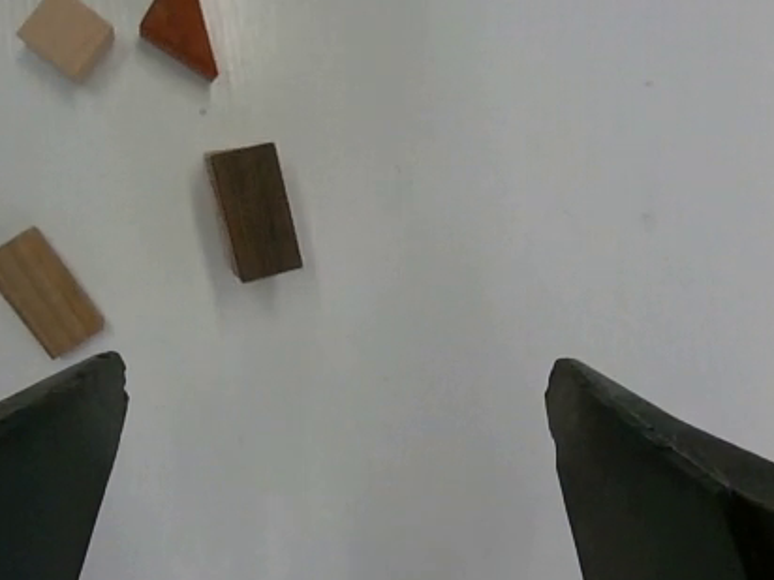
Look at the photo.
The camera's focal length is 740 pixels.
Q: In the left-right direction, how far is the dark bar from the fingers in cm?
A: Left by 4.4 cm.
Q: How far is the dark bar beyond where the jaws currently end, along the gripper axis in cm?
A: Around 15.7 cm.
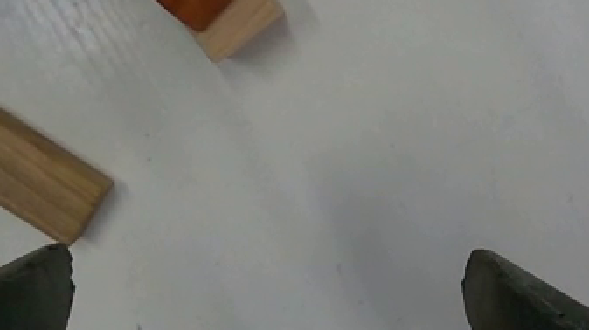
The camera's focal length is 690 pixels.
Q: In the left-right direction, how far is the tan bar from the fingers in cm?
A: Left by 9.7 cm.
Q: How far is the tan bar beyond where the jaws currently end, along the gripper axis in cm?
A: Around 9.0 cm.
